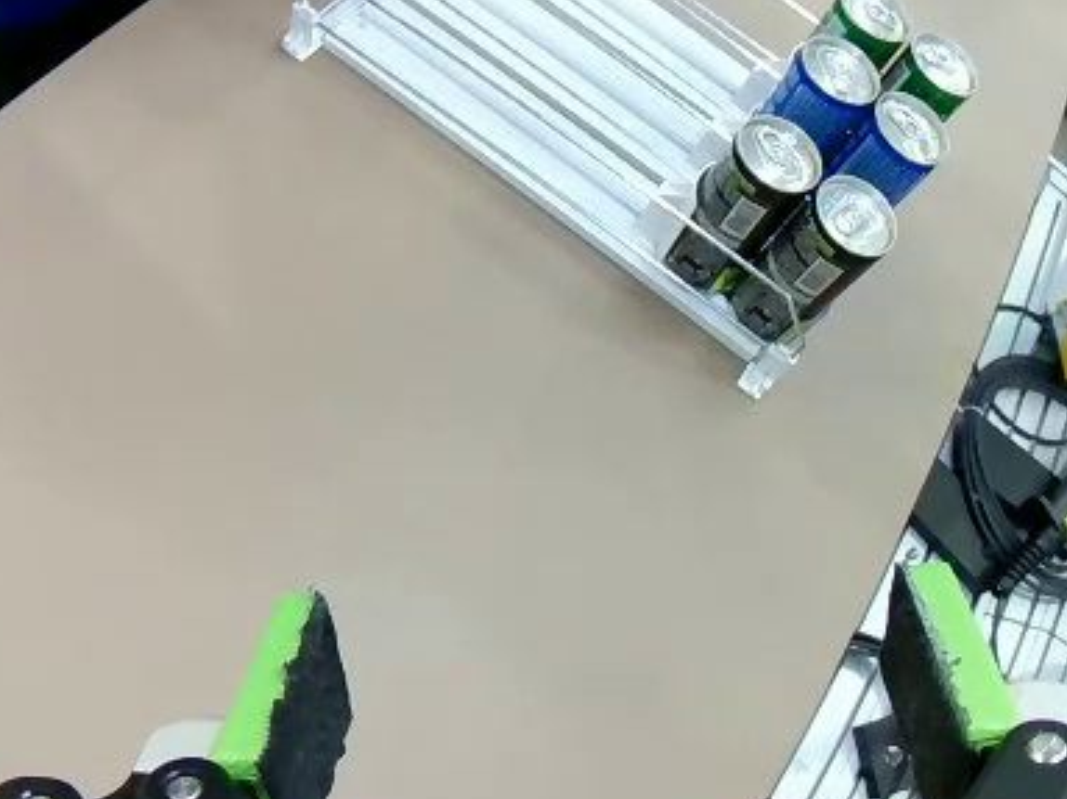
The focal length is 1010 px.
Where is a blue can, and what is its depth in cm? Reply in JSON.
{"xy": [826, 96], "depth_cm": 54.8}
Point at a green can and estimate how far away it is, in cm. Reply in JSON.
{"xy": [937, 70], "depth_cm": 58.6}
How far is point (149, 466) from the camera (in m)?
0.48
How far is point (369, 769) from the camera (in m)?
0.45
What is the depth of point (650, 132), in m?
0.67
